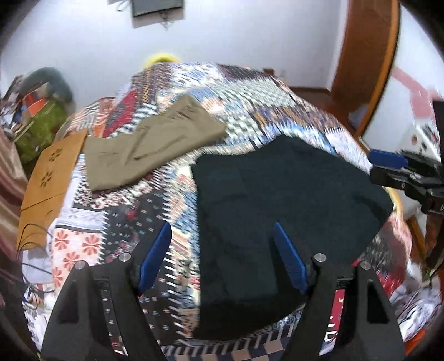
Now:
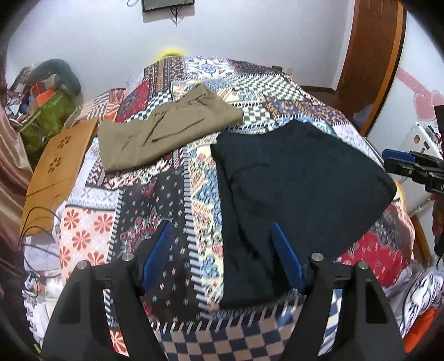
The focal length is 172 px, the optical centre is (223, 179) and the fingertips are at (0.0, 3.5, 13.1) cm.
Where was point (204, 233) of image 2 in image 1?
[181, 264]
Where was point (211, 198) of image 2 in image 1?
[189, 227]
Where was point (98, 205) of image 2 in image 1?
[85, 226]
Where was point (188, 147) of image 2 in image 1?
[170, 166]
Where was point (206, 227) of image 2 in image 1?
[184, 258]
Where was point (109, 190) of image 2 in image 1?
[95, 211]
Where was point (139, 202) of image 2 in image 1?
[123, 225]
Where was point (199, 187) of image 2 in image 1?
[178, 213]
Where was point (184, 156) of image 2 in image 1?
[166, 176]
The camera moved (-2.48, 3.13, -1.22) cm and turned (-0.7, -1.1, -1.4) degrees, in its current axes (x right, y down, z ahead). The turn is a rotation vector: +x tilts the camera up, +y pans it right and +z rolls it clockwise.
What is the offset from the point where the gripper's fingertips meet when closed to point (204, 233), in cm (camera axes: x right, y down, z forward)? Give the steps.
In image 1: (181, 264)
Lens distortion: too large to triangulate
Depth ≈ 19.2 cm
Right of the camera ≈ -2.2 cm
Down from the camera ≈ 6.3 cm
From the fingertips = (right, down, depth) - fingertips = (-2.2, 6.3, 19.2) - (0.0, 3.5, 13.1) = (-2.2, 2.8, 6.1) cm
Between the fingers? no
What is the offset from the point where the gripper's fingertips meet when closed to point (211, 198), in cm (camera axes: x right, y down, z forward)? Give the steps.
In image 1: (189, 227)
Lens distortion: small
Corrected for the turn = (189, 227) rotated by (0.7, 1.1, 1.4) degrees = (191, 224)
Shift in y = 224 - 198 = 26 px
Pixels from centre = 224 - 179 = 45 px
Depth = (focal length * move down - pixels from centre * move ahead) / shift = (172 * 3.13 - 45 * (-1.22)) / 26 = (538.36 - (-54.9)) / 26 = 593.26 / 26 = 22.8 cm
Right of the camera = (x - centre x) * depth / focal length = (211 - 223) * 22.8 / 172 = -1.6 cm
Down from the camera = (y - centre y) * depth / focal length = (198 - 179) * 22.8 / 172 = 2.5 cm
From the fingertips = (right, down, depth) - fingertips = (-1.6, 2.5, 22.8) - (0.0, 3.5, 13.1) = (-1.6, -1.0, 9.7) cm
Between the fingers? no
